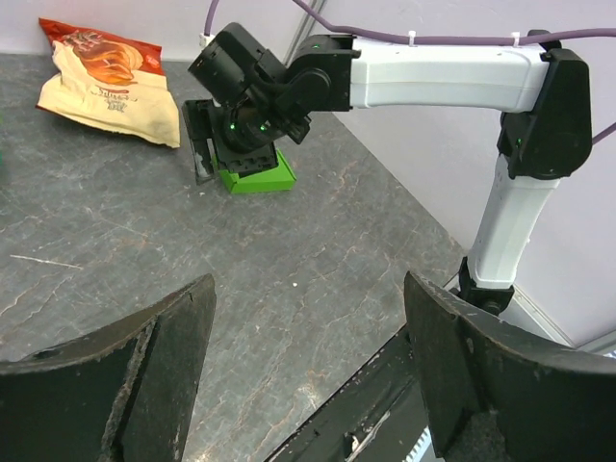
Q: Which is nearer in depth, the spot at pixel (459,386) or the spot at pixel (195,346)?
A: the spot at pixel (459,386)
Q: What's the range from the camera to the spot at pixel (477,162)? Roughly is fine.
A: 0.82 m
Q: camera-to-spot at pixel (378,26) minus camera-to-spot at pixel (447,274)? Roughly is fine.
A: 0.12 m
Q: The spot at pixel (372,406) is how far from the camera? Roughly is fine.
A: 0.49 m
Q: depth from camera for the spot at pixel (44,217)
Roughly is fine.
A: 0.45 m
